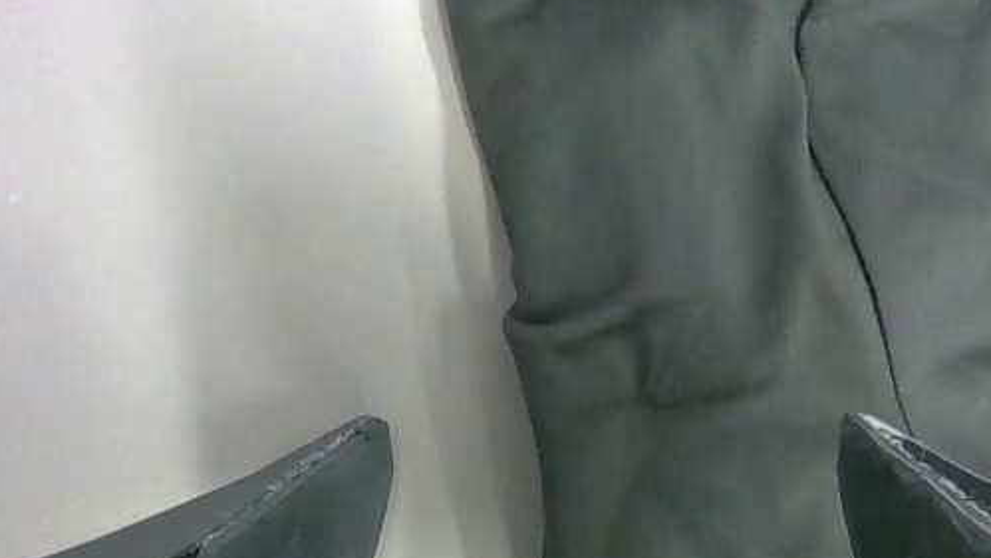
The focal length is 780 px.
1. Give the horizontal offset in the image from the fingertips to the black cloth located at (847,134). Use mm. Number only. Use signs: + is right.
+57
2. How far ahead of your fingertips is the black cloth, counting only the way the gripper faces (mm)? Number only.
77
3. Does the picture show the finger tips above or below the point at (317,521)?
above
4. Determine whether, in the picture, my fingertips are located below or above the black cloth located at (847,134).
below
